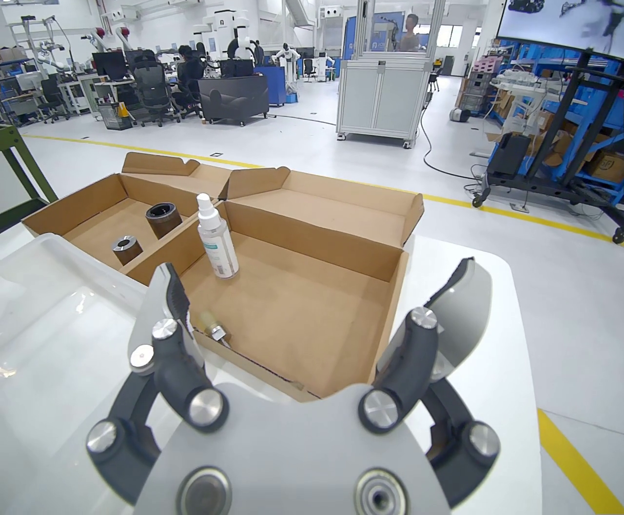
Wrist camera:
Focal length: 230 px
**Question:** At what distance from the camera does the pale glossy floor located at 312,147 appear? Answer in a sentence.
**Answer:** Seen from the camera, the pale glossy floor located at 312,147 lies at a depth of 2.72m.

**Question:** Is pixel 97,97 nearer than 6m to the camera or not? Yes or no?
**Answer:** Yes

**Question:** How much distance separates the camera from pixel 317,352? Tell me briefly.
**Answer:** The camera sees pixel 317,352 at a depth of 0.29m.

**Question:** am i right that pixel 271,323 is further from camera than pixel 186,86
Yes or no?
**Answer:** No

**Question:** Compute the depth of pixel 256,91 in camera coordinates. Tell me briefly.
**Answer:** The range from the camera to pixel 256,91 is 3.54m.

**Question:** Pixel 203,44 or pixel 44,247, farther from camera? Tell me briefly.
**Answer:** For pixel 203,44 versus pixel 44,247, the deeper object is pixel 203,44.

